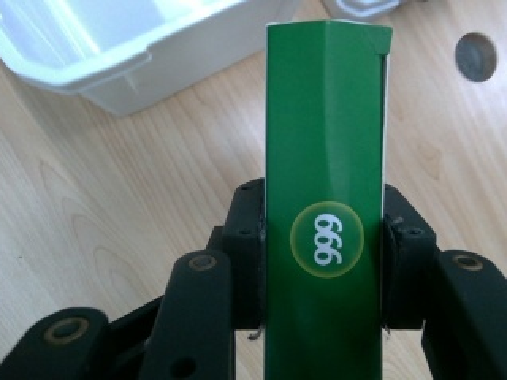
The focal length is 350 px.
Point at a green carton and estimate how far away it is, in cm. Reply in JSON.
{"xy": [327, 54], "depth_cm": 8.2}
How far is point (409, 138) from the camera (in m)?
0.323
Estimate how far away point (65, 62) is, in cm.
25.5
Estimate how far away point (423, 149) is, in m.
0.326
